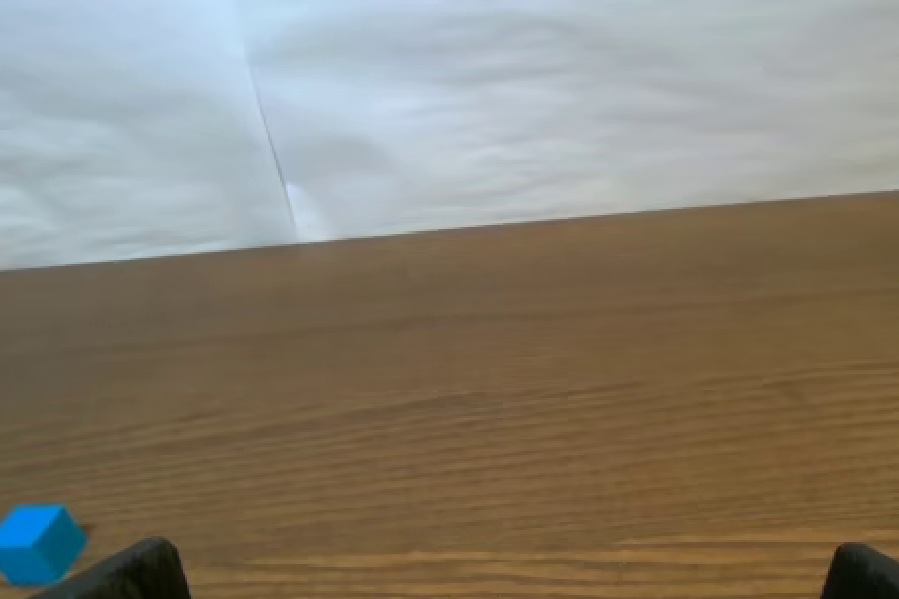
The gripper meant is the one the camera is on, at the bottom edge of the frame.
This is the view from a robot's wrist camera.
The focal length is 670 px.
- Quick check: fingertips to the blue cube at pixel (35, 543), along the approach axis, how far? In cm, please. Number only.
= 15.9
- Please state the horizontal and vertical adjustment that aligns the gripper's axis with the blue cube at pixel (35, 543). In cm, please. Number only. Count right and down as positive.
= (-22.3, 14.5)
